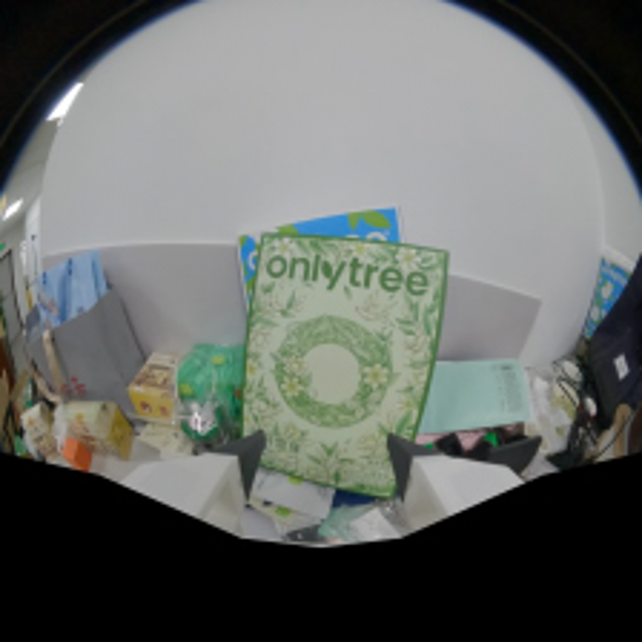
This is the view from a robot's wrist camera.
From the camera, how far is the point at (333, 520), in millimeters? 228 mm
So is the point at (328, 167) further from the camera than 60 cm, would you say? no
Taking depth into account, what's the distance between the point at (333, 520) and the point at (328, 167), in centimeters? 43.7 cm
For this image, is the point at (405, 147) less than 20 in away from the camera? yes
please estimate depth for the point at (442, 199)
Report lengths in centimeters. 29.8 cm
